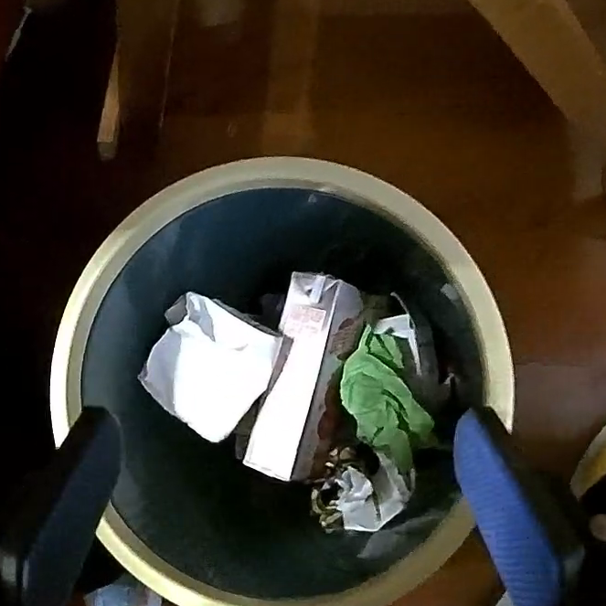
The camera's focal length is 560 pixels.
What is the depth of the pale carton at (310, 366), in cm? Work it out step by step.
Actual size: about 13.5 cm
Edge pixels: (280, 480), (334, 277)
Size in pixels = sqrt((334 - 280)^2 + (480 - 277)^2) = 210 px
Distance from the camera = focal length * actual size / size in pixels = 560 * 13.5 / 210 = 36.0 cm
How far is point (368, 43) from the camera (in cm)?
56.2
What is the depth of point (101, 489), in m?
0.104
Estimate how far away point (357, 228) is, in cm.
31.3
